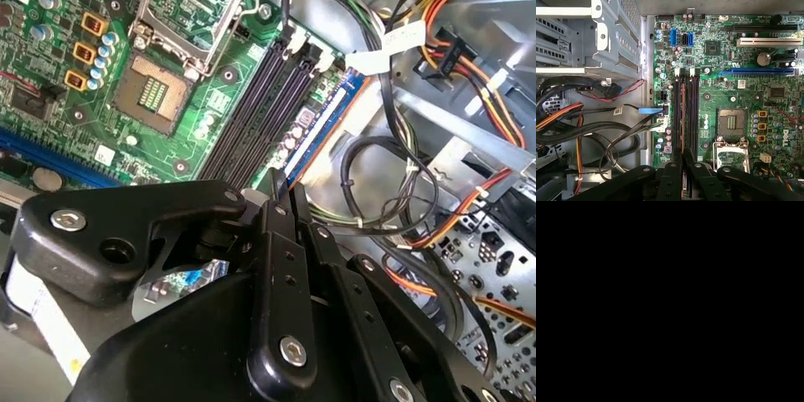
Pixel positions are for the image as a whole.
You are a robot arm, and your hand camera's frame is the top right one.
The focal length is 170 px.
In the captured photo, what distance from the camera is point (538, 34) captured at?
0.661 feet

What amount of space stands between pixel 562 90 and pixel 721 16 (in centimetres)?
22.7

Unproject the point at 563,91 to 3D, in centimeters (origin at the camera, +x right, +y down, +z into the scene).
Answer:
(-17.3, -1.7, 26.6)

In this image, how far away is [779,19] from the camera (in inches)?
9.16

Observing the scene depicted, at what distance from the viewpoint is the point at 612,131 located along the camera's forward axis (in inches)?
10.65

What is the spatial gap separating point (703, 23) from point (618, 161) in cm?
25.4

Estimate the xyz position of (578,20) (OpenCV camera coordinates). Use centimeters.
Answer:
(-14.6, -12.9, 26.0)

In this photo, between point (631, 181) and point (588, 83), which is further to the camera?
point (588, 83)

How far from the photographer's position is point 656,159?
0.260 m

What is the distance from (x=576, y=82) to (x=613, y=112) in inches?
4.12

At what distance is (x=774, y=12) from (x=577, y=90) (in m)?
0.302

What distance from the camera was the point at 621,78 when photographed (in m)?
0.216

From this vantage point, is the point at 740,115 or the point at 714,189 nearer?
the point at 714,189

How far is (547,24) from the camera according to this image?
0.695 feet

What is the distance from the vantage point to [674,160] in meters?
0.132

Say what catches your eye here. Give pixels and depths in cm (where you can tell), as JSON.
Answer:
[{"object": "processor socket", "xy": [730, 123], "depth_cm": 25.2}, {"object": "loose cables", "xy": [599, 126]}, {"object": "ram", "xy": [682, 121]}]

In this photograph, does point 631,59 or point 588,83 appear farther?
point 631,59

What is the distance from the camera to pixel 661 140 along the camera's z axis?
24.8 cm
